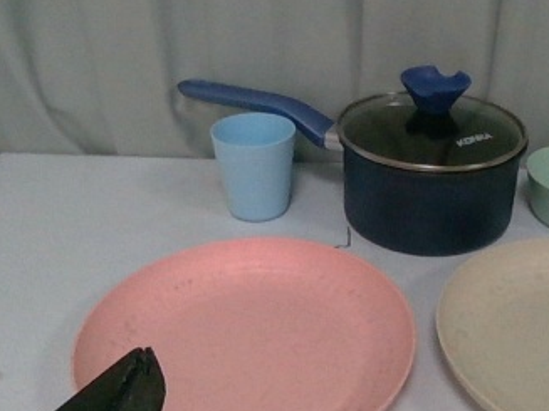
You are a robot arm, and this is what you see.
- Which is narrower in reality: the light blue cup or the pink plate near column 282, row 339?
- the light blue cup
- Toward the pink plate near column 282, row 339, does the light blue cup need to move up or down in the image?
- down
